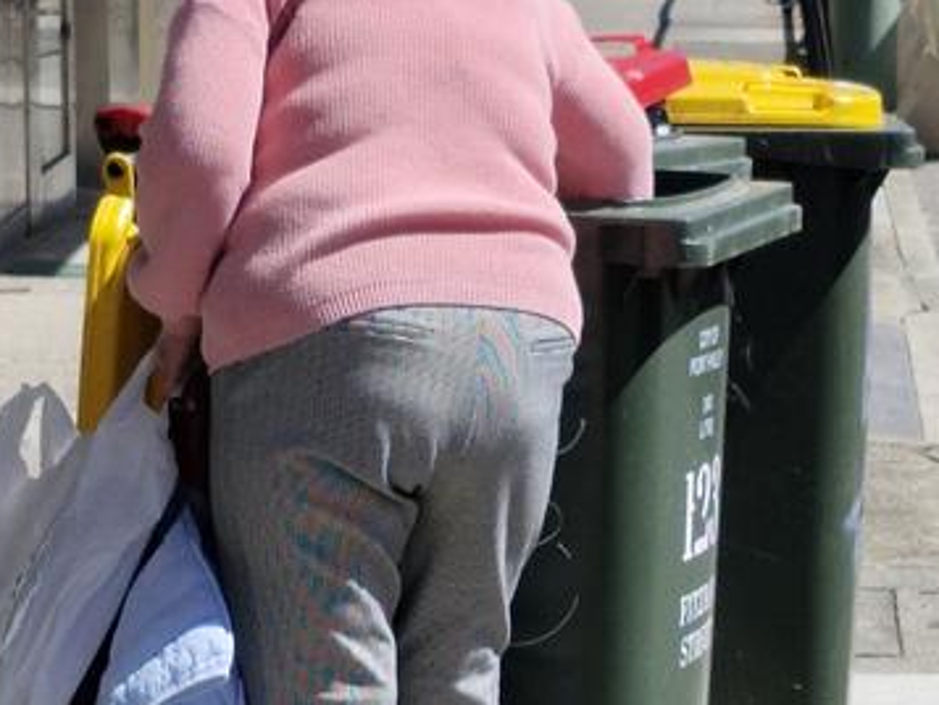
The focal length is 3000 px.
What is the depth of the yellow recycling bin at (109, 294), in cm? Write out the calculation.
Edge pixels: (112, 152), (94, 425)
Physical span: about 38.6 cm
Span in pixels = sqrt((112 - 94)^2 + (425 - 152)^2) = 274 px
Depth = focal length * physical span / span in pixels = 3000 * 38.6 / 274 = 422.6 cm
